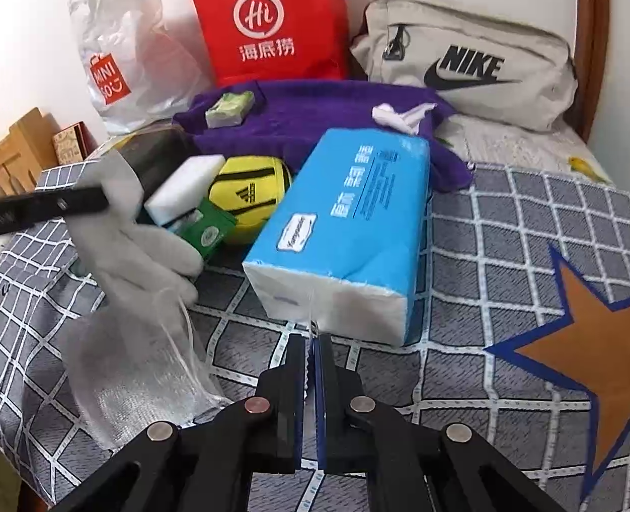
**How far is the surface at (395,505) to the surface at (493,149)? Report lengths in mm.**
380 mm

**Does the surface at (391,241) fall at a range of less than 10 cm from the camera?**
no

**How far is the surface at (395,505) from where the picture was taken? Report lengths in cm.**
4.3 cm

